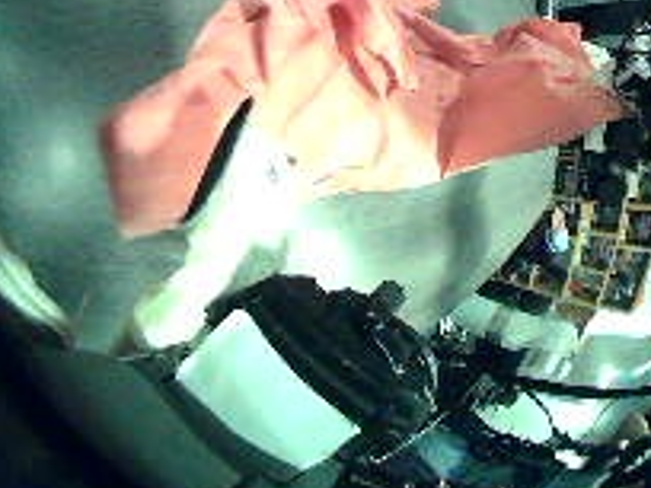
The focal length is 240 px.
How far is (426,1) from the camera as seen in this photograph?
0.510 feet

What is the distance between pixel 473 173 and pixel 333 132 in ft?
0.961

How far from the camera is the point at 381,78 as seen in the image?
0.526 ft

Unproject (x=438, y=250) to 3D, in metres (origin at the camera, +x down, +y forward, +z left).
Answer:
(0.019, 0.360, -0.169)

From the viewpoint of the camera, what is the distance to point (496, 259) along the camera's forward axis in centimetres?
50.0

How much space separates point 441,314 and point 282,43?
18.75 inches

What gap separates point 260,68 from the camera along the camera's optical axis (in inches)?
4.73

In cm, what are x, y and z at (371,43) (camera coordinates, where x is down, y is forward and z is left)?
(-14.7, 13.6, -2.8)

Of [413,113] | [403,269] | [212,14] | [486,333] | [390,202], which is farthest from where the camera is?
[486,333]

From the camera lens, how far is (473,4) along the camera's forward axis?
0.205 m

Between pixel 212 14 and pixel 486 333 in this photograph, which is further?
pixel 486 333

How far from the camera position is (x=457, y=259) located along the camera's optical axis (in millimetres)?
401

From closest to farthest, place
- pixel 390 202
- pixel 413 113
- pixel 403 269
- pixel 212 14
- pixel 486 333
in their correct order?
pixel 212 14 < pixel 413 113 < pixel 390 202 < pixel 403 269 < pixel 486 333

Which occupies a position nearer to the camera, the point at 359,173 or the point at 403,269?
the point at 359,173

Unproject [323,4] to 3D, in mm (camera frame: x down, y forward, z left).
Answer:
(-176, 126, 14)

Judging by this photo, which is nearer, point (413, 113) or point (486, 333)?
point (413, 113)

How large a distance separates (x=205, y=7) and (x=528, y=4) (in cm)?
79.2

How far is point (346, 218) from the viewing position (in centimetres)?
25.9

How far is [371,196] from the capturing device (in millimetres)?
263

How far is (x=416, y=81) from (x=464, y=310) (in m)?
0.572

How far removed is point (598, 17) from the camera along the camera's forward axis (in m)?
0.421

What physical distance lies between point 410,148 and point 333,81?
113 mm

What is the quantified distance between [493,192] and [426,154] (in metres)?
0.254
